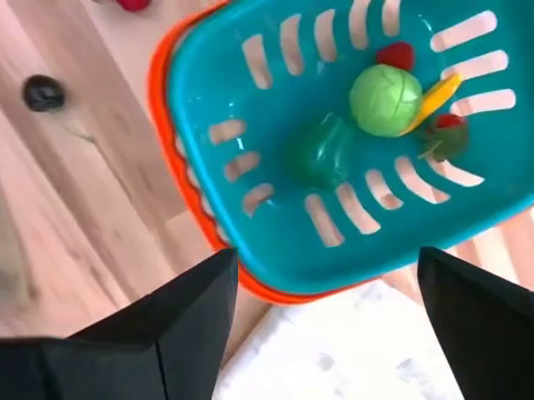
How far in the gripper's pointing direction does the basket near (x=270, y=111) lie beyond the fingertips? I'd say 18.6cm.
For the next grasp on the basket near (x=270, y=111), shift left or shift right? It's left for the basket near (x=270, y=111).
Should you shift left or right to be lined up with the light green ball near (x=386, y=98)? The answer is right.
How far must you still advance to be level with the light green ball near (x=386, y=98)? 15.7cm more.
